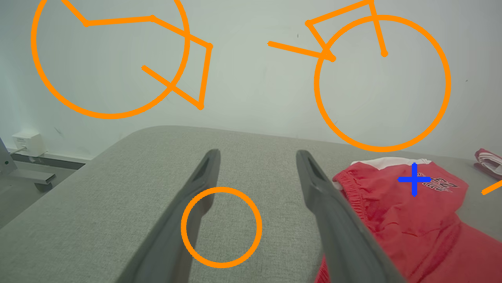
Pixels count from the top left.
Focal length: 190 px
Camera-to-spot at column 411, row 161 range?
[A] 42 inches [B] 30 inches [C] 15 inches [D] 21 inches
C
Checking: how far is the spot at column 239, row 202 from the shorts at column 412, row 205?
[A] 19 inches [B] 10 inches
B
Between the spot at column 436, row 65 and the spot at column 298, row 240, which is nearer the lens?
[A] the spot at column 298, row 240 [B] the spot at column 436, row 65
A
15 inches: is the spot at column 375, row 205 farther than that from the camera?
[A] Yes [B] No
B
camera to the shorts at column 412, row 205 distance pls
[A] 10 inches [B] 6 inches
A
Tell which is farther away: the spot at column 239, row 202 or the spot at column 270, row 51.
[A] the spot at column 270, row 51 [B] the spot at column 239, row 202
A
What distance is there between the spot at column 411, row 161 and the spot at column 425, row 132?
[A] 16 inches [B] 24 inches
A
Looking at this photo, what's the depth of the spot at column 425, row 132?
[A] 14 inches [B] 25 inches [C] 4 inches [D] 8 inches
B
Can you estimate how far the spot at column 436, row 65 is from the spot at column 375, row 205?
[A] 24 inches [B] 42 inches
A
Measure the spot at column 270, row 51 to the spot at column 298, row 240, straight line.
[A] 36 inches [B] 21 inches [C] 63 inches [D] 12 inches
B
